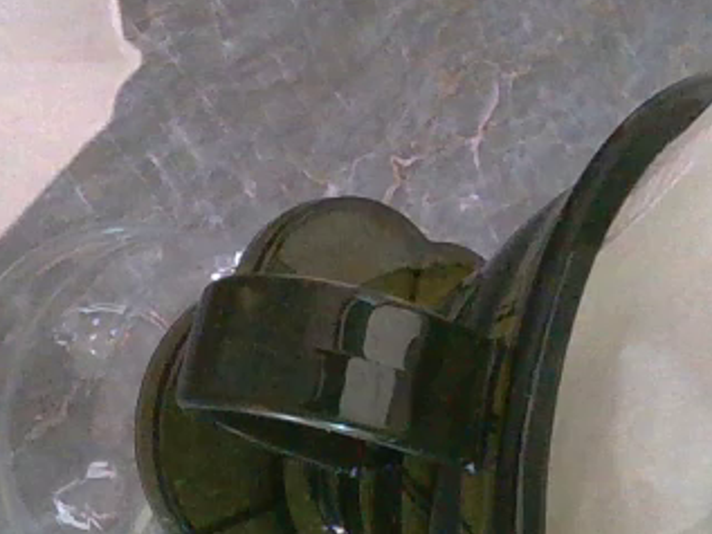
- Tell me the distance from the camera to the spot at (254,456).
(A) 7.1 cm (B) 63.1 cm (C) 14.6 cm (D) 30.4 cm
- C
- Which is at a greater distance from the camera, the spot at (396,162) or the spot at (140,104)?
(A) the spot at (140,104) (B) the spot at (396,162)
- B
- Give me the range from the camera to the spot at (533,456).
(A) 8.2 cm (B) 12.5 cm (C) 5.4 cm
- A
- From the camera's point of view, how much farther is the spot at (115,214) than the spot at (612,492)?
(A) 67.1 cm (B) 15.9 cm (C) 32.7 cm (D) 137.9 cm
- B
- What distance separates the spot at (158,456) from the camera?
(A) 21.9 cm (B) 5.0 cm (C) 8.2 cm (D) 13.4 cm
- D
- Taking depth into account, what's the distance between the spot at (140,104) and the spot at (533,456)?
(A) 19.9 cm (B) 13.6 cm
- A
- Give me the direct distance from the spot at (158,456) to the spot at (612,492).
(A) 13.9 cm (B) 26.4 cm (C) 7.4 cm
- C
